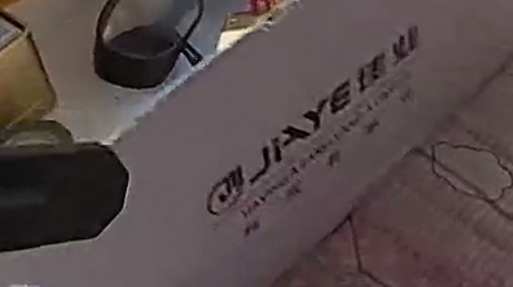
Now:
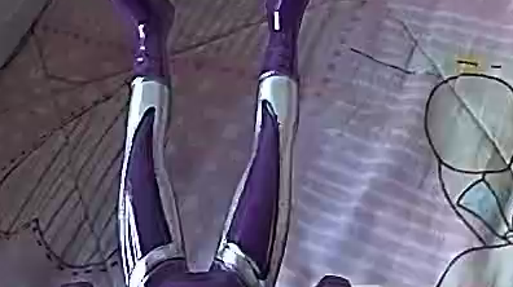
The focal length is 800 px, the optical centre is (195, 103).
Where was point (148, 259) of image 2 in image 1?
out of view
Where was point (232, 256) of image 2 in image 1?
out of view
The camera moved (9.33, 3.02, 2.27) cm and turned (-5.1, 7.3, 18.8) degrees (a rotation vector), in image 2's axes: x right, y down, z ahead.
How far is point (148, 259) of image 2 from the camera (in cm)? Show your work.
Match in image 1: out of view, so can't triangulate
Depth ~ 11.7 cm
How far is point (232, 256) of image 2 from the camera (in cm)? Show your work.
Match in image 1: out of view, so can't triangulate
Depth ~ 11.5 cm
